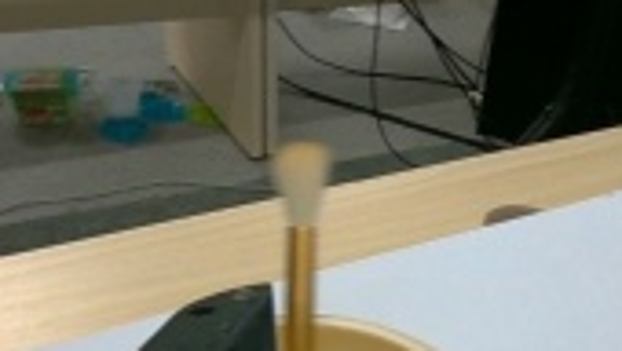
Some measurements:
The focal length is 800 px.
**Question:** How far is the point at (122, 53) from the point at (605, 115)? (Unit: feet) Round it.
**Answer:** 4 ft

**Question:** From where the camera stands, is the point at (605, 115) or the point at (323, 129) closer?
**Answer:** the point at (605, 115)

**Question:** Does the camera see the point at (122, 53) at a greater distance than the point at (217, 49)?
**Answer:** yes

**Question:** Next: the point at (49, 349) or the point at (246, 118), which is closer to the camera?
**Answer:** the point at (49, 349)

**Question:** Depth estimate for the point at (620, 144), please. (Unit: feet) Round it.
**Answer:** 2 ft

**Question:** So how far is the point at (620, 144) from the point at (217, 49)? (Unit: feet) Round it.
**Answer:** 4 ft

